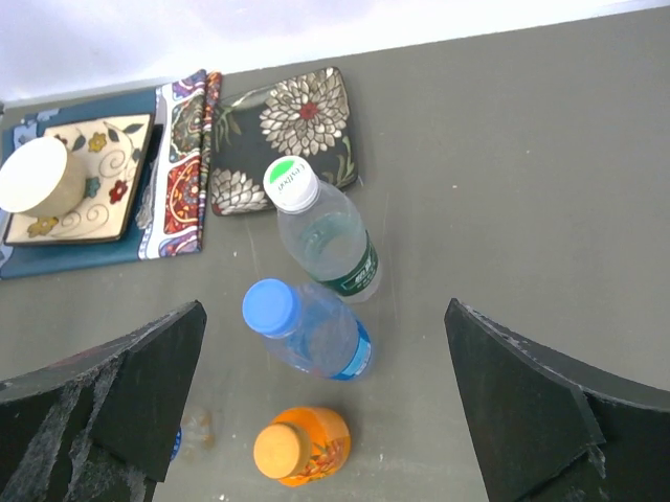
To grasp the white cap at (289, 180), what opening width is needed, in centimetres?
about 3.1 centimetres
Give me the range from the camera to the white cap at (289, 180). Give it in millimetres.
about 253 millimetres
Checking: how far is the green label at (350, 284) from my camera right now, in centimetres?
about 36.1 centimetres
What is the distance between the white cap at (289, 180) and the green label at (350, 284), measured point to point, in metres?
about 0.136 metres
